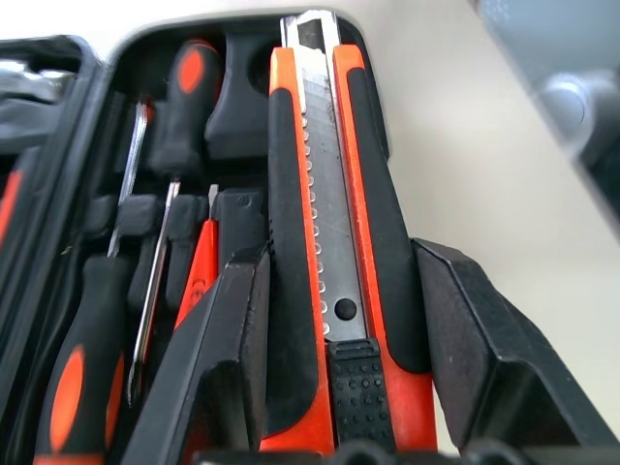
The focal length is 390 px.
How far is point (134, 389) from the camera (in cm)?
14.4
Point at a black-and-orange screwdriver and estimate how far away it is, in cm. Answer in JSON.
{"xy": [84, 387], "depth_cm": 13.3}
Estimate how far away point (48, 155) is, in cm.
17.9
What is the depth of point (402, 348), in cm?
8.2
